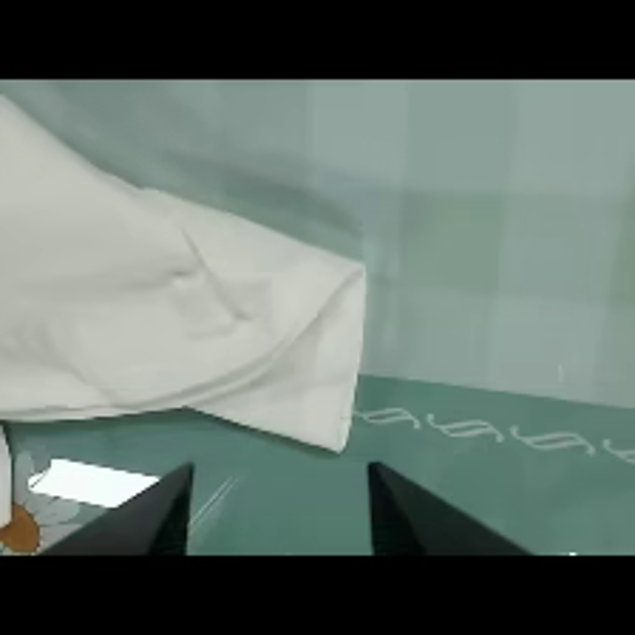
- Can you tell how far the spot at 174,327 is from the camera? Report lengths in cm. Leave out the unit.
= 33.1
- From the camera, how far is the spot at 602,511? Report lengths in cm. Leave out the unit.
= 28.7
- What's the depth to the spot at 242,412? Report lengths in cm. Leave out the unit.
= 33.4
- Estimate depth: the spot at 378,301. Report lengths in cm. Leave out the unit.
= 28.8
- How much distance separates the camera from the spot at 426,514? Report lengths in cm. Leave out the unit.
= 15.3
